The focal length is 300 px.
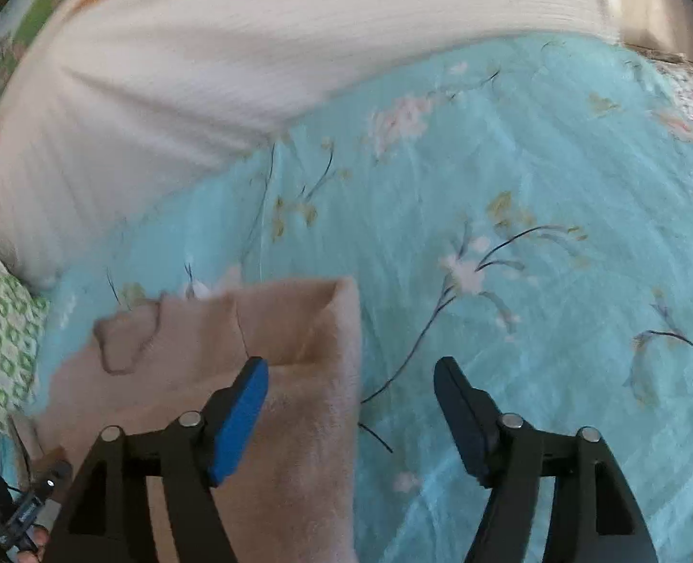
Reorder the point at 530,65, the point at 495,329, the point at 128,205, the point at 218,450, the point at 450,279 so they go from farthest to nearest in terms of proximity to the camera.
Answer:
the point at 128,205 > the point at 530,65 > the point at 450,279 > the point at 495,329 > the point at 218,450

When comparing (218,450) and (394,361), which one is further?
(394,361)

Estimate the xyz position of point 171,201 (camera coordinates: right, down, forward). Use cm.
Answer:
(-22.4, -10.3, 32.5)

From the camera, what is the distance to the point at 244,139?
0.312 m

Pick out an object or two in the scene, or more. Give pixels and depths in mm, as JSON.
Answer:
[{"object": "bedspread", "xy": [545, 208], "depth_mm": 145}]

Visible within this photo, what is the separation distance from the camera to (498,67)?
0.217 m

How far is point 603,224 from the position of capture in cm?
12.4

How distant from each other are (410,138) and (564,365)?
0.185 meters

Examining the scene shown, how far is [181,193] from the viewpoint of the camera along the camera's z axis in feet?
1.074

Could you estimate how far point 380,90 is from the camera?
0.252m

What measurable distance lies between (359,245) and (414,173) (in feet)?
0.206

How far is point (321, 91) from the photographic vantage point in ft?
0.998

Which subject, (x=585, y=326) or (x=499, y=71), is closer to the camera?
(x=585, y=326)

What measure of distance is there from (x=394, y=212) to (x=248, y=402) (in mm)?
140

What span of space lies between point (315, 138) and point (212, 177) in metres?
0.146

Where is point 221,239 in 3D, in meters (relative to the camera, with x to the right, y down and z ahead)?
(-0.118, -0.040, 0.262)

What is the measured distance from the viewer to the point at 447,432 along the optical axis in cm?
11.0

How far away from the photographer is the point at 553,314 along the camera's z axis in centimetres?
11.5
